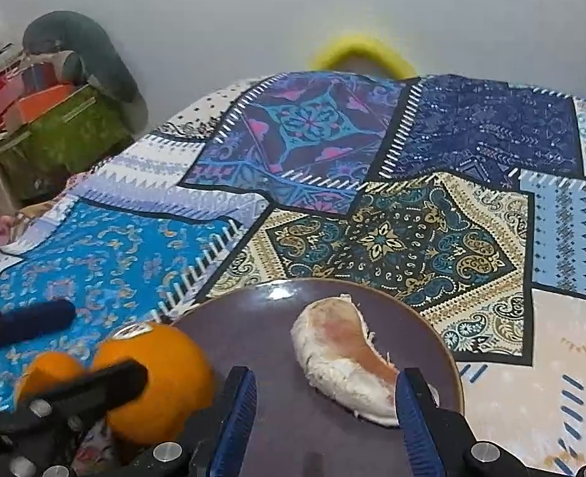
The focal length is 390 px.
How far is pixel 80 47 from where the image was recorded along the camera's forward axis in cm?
120.0

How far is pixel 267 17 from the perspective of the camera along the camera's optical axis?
111.9cm

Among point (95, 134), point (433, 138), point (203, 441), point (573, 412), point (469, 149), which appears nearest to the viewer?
point (203, 441)

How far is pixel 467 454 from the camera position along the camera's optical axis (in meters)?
0.065

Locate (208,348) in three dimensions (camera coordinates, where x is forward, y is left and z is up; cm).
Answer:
(23.8, 5.5, -7.0)

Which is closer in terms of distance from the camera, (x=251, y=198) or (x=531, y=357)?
(x=531, y=357)

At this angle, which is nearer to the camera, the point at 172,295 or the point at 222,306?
the point at 222,306

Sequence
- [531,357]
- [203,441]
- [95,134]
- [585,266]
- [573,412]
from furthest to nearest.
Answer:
[95,134]
[585,266]
[531,357]
[573,412]
[203,441]

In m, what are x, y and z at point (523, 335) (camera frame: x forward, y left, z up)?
(0.197, -0.138, -0.055)

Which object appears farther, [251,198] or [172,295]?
[251,198]

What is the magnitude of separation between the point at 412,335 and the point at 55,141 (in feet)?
4.721

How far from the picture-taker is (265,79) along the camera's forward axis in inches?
20.67

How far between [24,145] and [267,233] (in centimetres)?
134.0

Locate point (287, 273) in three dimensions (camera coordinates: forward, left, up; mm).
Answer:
(304, 4, -28)

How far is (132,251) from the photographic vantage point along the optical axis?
358mm

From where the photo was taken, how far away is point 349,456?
168mm

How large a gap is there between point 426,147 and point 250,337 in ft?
0.883

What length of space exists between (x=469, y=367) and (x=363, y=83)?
0.408 m

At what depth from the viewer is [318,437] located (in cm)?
18.1

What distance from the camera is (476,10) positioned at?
2.940 feet

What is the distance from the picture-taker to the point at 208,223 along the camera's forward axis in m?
0.349

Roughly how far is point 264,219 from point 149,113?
138.3 centimetres

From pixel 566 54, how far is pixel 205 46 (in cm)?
118.7
